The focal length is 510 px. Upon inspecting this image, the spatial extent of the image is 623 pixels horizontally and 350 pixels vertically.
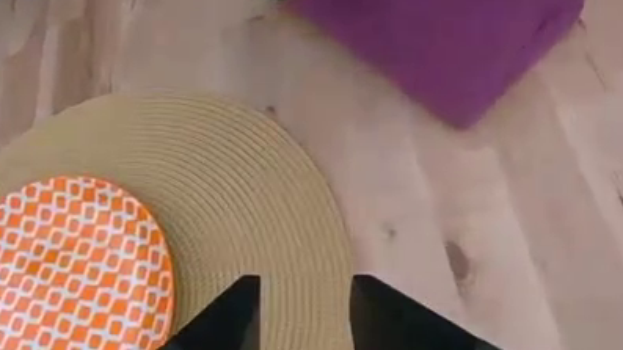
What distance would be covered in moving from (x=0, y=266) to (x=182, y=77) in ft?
0.683

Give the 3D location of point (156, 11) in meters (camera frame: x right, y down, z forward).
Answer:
(-0.145, -0.152, 0.468)

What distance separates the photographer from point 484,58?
357 mm

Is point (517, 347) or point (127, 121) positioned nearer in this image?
point (517, 347)

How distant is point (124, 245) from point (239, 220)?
86 mm

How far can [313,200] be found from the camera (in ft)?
1.127

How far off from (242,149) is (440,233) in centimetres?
15.0

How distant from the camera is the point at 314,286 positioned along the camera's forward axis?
12.43 inches

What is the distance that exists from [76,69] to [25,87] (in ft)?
0.178

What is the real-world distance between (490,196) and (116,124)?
0.948ft

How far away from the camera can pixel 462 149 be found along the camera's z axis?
1.125ft

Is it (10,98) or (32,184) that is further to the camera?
(10,98)

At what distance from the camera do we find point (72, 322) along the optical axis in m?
0.330

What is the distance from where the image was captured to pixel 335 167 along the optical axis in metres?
0.355

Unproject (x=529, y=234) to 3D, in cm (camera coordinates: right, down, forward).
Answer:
(12.6, 3.5, 31.0)

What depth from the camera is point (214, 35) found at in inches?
17.24

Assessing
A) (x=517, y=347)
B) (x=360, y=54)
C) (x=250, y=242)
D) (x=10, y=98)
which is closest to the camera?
(x=517, y=347)

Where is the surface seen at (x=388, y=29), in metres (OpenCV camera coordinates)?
(0.054, -0.104, 0.381)

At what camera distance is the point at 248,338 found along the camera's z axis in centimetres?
7.6

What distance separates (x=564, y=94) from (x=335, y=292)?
0.638 feet

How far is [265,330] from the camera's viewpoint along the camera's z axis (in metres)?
0.308

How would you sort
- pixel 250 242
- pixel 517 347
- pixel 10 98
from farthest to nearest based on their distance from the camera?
pixel 10 98 > pixel 250 242 > pixel 517 347

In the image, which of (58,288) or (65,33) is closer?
(58,288)
